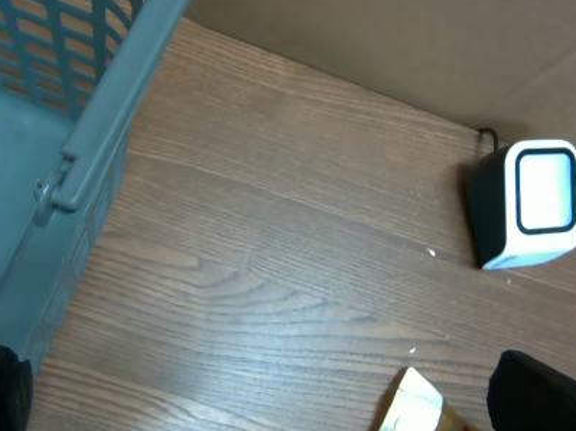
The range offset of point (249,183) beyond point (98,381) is 0.09 m.
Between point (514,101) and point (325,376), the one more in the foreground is point (325,376).
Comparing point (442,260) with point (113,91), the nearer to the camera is point (113,91).
